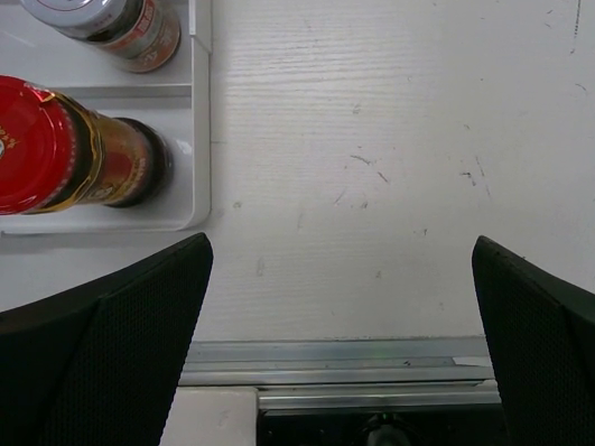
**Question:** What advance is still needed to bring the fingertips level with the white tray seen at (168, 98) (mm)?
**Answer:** 192 mm

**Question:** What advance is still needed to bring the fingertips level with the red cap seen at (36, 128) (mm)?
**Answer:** 71 mm

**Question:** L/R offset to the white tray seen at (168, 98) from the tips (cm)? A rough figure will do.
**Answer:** left 14 cm

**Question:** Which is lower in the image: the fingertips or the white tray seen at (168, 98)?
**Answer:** the fingertips

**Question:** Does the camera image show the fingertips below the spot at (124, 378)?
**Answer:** no

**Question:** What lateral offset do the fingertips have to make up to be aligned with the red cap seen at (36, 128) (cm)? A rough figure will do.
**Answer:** left 15 cm

